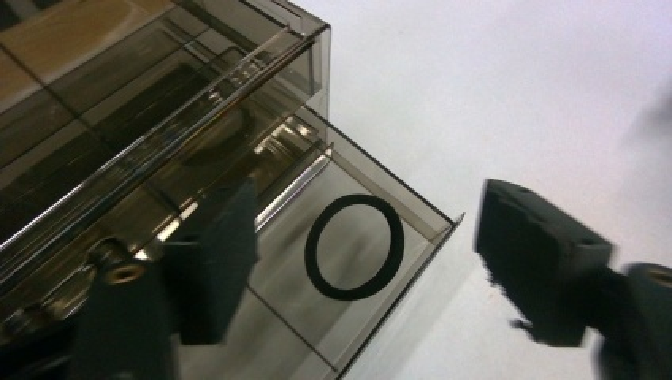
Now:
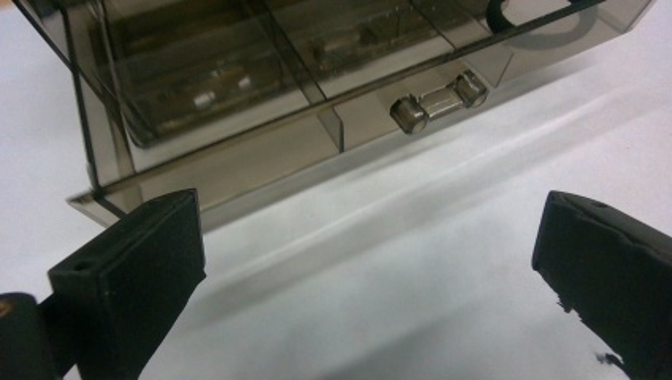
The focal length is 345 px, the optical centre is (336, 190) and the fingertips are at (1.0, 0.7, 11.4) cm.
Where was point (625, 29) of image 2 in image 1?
[440, 240]
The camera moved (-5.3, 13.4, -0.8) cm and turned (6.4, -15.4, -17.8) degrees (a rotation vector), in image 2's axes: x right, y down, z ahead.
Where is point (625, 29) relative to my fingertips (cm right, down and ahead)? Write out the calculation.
In image 1: (440, 240)
Lens distortion: small
With the camera's turn undone = (440, 240) rotated by (-6.4, 15.4, 17.8) degrees = (525, 339)
Parallax in y = 339 - 29 = 310 px
Pixels from centre = 339 - 190 = 149 px
Depth = (focal length * move down - pixels from centre * move ahead) / parallax = (345 * 13.4 - 149 * (-0.8)) / 310 = (4623 - (-119.2)) / 310 = 4742.2 / 310 = 15.3 cm
Right of the camera = (x - centre x) * depth / focal length = (625 - 336) * 15.3 / 345 = 12.8 cm
Down from the camera = (y - centre y) * depth / focal length = (29 - 190) * 15.3 / 345 = -7.1 cm
From the fingertips = (right, down, depth) - fingertips = (12.8, -7.1, 15.3) - (1.0, 0.7, 11.4) = (11.8, -7.8, 3.9) cm
If I closed now, would that point be between the fingertips? no
